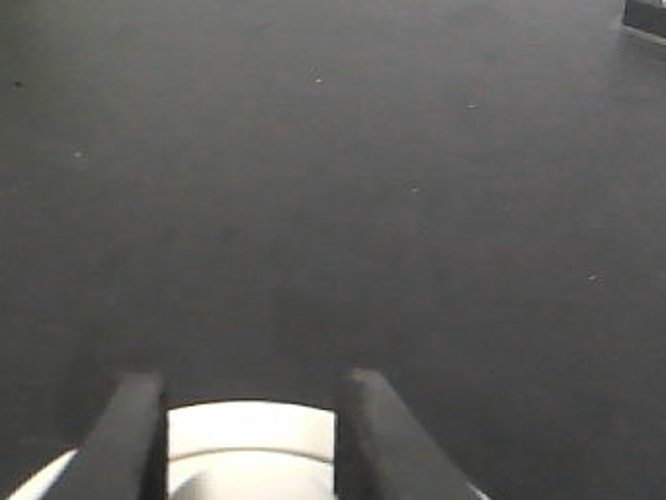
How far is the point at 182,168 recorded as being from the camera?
0.591 m

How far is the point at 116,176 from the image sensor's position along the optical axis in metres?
0.582

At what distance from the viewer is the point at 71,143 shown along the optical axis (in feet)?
2.011

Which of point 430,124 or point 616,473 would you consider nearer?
point 616,473

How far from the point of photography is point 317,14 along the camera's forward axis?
0.821 meters

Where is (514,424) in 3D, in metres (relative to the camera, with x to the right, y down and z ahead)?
(0.077, 0.075, 0.430)

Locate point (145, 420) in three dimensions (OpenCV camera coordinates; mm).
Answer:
(-20, 19, 105)

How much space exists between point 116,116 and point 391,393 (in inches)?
22.63

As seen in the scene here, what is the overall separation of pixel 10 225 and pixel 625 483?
1.125ft

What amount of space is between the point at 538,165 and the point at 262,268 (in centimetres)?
20.6

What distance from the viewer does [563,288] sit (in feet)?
1.681

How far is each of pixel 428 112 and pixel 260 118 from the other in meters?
0.117

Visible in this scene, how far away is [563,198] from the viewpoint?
58.6cm

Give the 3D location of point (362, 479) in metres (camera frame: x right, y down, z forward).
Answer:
(0.003, 0.024, 0.102)

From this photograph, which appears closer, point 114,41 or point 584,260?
point 584,260

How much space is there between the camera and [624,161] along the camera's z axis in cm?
62.6

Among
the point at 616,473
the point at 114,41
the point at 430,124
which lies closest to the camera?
the point at 616,473

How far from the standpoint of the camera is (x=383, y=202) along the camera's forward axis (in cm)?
57.7

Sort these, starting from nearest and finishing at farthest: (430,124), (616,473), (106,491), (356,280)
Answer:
(106,491) → (616,473) → (356,280) → (430,124)

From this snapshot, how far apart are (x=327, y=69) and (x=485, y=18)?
166mm

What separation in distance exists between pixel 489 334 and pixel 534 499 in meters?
0.101

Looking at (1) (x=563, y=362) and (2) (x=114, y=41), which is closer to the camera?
(1) (x=563, y=362)

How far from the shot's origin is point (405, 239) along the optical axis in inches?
21.45
